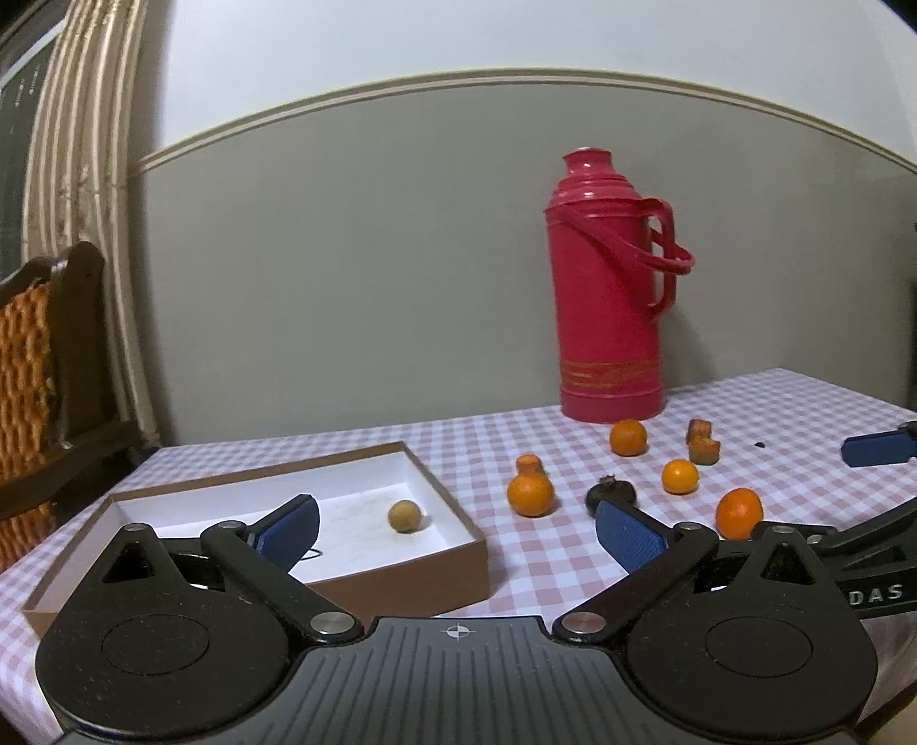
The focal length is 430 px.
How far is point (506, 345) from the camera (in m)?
0.67
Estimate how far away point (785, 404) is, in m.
0.49
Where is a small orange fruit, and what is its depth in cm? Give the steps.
Location: (629, 435)
Edge pixels: (628, 419), (628, 456)
Size in pixels = 456 - 419 = 37 px
Real size ≈ 3.9 cm
Distance from the camera = focal length · real size / size in pixels = 430 · 3.9 / 37 = 45.3 cm
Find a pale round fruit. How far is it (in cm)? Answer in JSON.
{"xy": [406, 516], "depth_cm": 33.2}
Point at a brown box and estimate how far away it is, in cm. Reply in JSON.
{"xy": [415, 577], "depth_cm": 22.9}
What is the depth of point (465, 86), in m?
0.57
